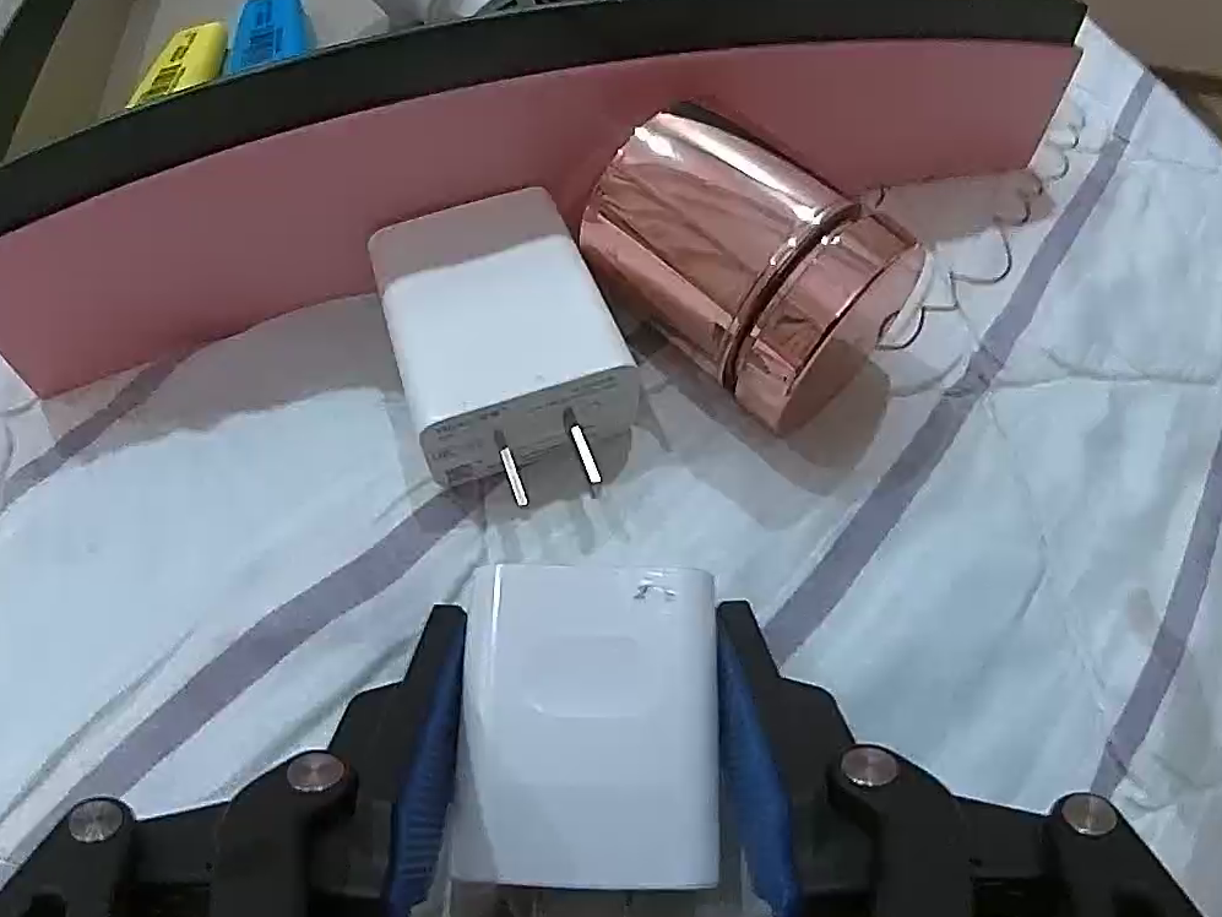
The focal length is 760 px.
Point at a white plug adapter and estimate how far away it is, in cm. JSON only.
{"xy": [515, 364], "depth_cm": 12.6}
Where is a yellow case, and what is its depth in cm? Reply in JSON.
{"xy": [195, 54], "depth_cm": 18.7}
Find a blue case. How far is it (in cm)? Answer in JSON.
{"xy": [270, 32], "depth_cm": 18.9}
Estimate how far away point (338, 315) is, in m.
0.15
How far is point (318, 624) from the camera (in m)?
0.12
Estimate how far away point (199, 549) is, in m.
0.12
